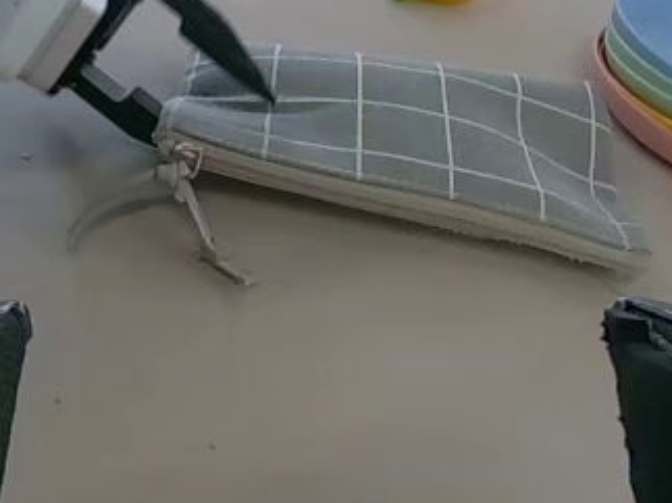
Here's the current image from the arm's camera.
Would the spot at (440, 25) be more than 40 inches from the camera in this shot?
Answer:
No
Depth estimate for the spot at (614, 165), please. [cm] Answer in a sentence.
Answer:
Seen from the camera, the spot at (614, 165) lies at a depth of 45.3 centimeters.
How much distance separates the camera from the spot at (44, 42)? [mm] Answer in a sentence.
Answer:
In camera coordinates, the spot at (44, 42) has a depth of 280 millimeters.
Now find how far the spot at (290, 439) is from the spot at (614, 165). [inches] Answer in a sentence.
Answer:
The spot at (614, 165) and the spot at (290, 439) sit about 10.6 inches from each other.
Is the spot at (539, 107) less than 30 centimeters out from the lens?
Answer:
No
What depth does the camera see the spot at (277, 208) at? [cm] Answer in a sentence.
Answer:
Along the camera's viewing axis, the spot at (277, 208) is 35.4 centimeters out.
